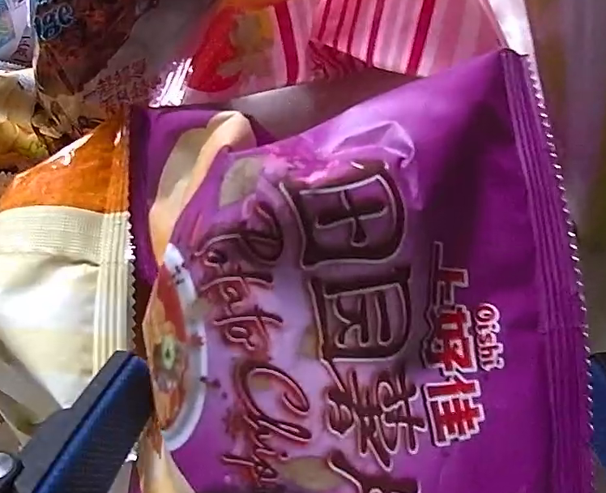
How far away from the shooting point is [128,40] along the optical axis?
0.510 ft

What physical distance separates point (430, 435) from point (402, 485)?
0.010 m

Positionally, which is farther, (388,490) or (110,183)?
(110,183)

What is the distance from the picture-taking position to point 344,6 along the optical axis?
0.407ft

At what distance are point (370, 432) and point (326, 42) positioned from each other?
100mm

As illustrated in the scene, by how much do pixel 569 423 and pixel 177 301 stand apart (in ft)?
0.247

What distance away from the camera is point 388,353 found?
0.080 m

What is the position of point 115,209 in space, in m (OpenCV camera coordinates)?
(-0.052, -0.009, 0.129)

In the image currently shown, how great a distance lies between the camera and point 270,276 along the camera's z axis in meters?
0.087

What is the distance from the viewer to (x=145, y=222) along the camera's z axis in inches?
4.90

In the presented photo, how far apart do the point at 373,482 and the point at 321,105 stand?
0.093 m

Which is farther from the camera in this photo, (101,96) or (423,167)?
(101,96)

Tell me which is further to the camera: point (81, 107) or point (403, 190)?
point (81, 107)

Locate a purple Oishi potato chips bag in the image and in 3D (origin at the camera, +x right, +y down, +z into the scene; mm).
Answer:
[360, 312], at (9, 11, 81)

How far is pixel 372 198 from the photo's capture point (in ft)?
0.260

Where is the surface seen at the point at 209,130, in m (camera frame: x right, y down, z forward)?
(-0.024, -0.029, 0.120)

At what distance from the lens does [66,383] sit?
117mm

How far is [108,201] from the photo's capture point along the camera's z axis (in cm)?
13.1
